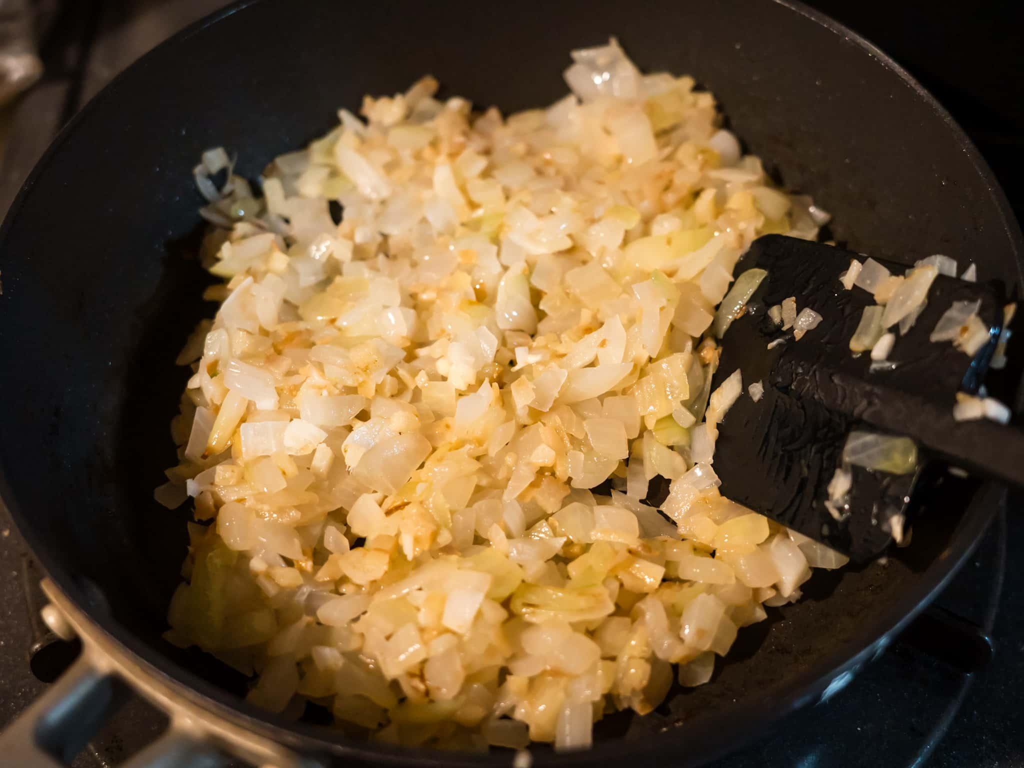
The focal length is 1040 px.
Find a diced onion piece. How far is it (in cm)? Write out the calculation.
Location: (881, 453)
Edge pixels: (844, 445), (916, 459)
Span in pixels = sqrt((916 - 844)**2 + (459 - 445)**2) = 73 px
Actual span ~ 1.9 cm
Depth = focal length * actual span / span in pixels = 1040 * 1.9 / 73 = 27.1 cm
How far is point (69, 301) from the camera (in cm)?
31.2
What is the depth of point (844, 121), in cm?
34.0
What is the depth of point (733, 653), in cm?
28.9
